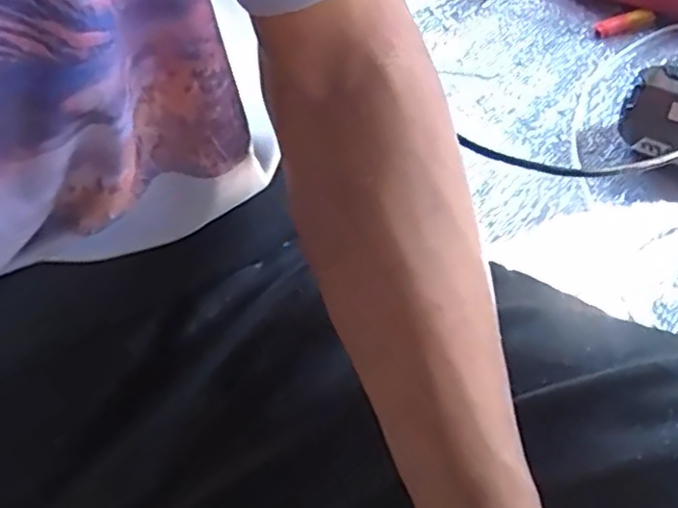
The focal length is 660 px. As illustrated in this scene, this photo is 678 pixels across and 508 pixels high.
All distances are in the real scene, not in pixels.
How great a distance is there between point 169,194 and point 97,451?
0.135 m

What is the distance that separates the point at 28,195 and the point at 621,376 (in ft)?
0.774

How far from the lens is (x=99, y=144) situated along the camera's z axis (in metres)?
0.241

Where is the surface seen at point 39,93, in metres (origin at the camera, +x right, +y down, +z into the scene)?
(-0.088, -0.051, 0.219)

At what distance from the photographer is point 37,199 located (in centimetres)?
25.1

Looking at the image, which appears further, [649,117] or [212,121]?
[649,117]

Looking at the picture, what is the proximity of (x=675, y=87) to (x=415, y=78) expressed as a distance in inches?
14.51

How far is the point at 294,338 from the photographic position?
1.132 feet

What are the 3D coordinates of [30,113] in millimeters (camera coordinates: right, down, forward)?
(-92, -46, 224)

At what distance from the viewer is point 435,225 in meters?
0.248

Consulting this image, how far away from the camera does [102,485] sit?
0.355 meters

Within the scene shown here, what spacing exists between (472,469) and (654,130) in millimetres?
409

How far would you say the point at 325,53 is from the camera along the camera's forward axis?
248 mm

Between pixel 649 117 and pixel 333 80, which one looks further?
pixel 649 117

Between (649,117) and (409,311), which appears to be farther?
(649,117)

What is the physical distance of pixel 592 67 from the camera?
2.135ft

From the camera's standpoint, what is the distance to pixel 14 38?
20.8 cm

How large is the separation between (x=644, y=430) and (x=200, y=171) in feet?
0.683

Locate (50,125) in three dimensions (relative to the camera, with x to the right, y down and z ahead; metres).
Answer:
(-0.087, -0.042, 0.226)

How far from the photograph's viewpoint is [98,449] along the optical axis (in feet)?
1.166

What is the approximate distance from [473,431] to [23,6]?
19.5 cm
